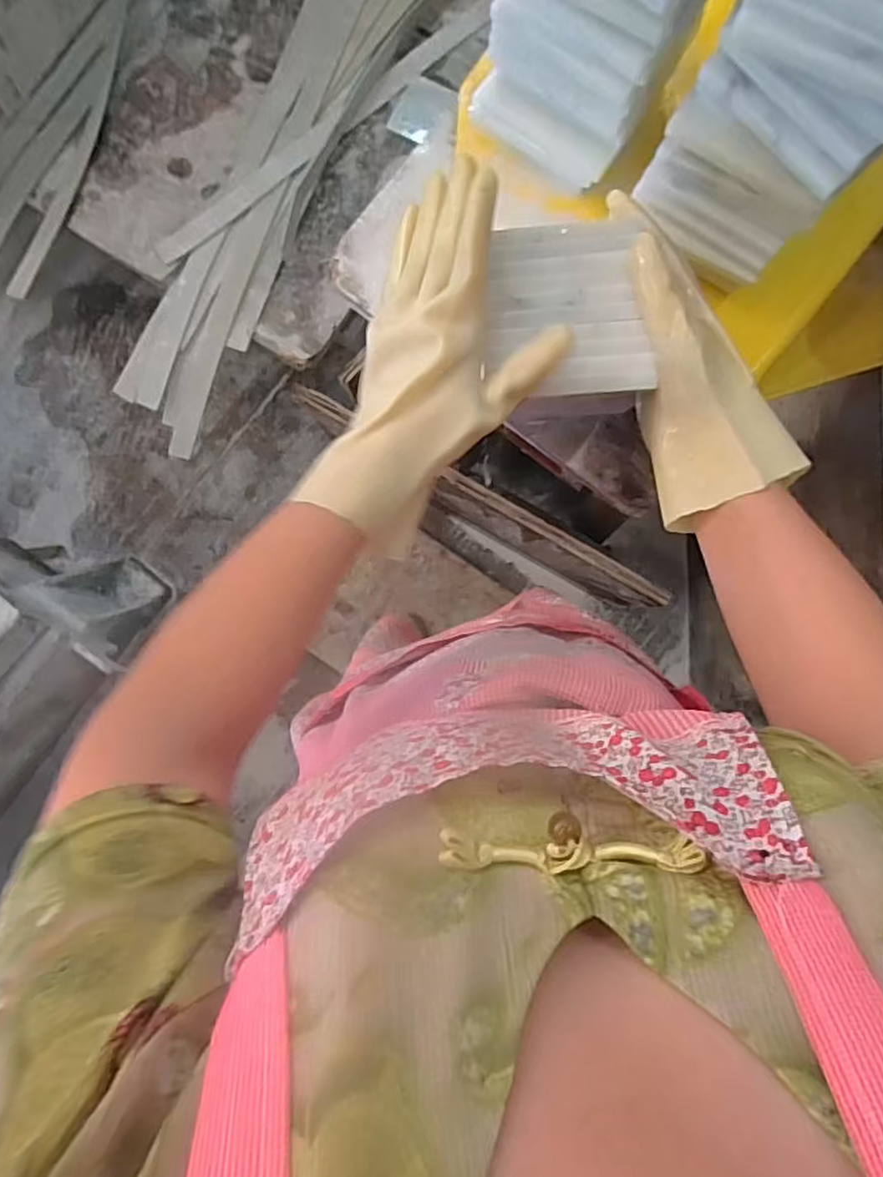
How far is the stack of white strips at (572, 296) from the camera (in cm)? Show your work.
Edges: (573, 222), (573, 397)
True size ≈ 10.2 cm
Size in pixels = 397 − 222 = 175 px
Focal length ≈ 660 px
Depth = focal length × true size ÷ size in pixels = 660 × 10.2 ÷ 175 = 38.5 cm
